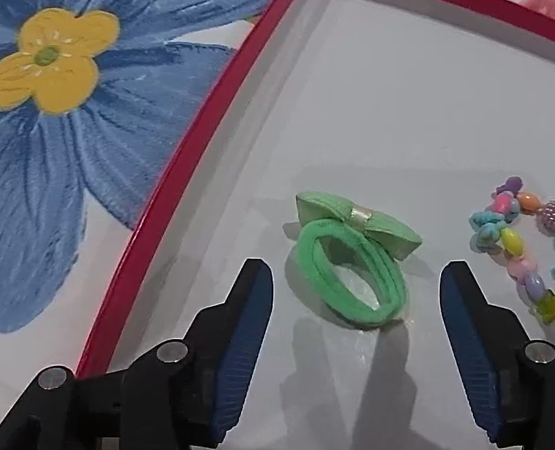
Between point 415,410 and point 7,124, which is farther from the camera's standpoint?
point 7,124

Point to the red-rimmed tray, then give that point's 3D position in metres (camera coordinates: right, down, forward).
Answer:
(154, 207), at (-0.043, -0.005, 0.145)

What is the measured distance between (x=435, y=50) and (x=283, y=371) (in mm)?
180

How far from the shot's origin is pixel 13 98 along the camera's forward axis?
7.40 inches

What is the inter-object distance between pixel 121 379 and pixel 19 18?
232 mm

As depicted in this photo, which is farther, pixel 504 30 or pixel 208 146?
pixel 504 30

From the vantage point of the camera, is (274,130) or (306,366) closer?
(306,366)

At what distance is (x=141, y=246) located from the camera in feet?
0.467

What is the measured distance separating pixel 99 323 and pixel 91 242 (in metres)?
0.045

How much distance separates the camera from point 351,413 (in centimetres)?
13.9

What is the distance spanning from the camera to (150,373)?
0.259 ft

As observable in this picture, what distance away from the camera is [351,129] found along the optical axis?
7.33 inches

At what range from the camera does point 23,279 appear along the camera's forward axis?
15.5 cm

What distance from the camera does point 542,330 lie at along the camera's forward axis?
147 millimetres

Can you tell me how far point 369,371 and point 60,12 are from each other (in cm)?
24.8

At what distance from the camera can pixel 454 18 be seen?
213 millimetres

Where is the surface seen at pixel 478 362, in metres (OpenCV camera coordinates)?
(0.042, 0.031, 0.082)

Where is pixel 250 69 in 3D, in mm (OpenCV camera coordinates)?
(-13, -69, 183)

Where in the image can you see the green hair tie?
(351, 254)
